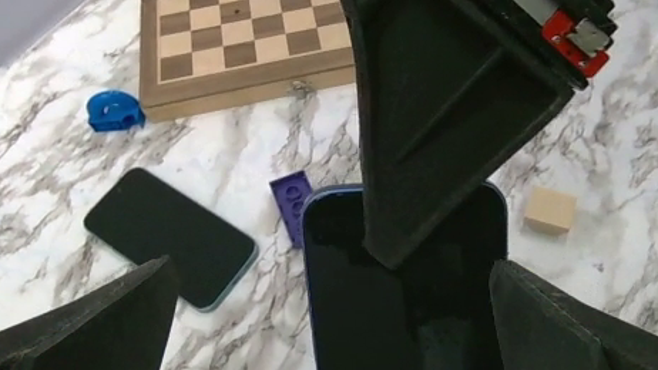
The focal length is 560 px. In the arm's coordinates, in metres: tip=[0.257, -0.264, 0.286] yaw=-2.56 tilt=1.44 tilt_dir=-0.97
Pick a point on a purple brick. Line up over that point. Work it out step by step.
Purple brick: at (292, 188)
Spot straight below the gripper: (355, 351)
Error right in the picture ≈ -0.071 m
Error up in the picture ≈ 0.198 m
Picture right, in the arm's axes = (cos(yaw), sin(yaw)) = (cos(-2.56), sin(-2.56)) = (-0.836, -0.549)
Picture up, in the arm's axes = (-sin(yaw), cos(yaw)) = (0.549, -0.836)
Move = error right × picture right + error up × picture up = -0.071 × (-0.836, -0.549) + 0.198 × (0.549, -0.836) = (0.168, -0.127) m
Goal = tip + move = (0.257, -0.264) + (0.168, -0.127) = (0.425, -0.391) m
Distance to move = √(0.168² + (-0.127)²) = 0.211 m
Lined up already (within 0.02 m)? 0.211 ≥ 0.02, so no
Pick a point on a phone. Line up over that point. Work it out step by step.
Phone: at (144, 219)
Spot straight below the gripper: (355, 351)
Error right in the picture ≈ -0.196 m
Error up in the picture ≈ 0.175 m
Picture right, in the arm's axes = (cos(yaw), sin(yaw)) = (cos(-2.56), sin(-2.56)) = (-0.836, -0.549)
Picture up, in the arm's axes = (-sin(yaw), cos(yaw)) = (0.549, -0.836)
Move = error right × picture right + error up × picture up = -0.196 × (-0.836, -0.549) + 0.175 × (0.549, -0.836) = (0.260, -0.039) m
Goal = tip + move = (0.257, -0.264) + (0.260, -0.039) = (0.517, -0.303) m
Distance to move = √(0.260² + (-0.039)²) = 0.263 m
Lined up already (within 0.02 m)? 0.263 ≥ 0.02, so no
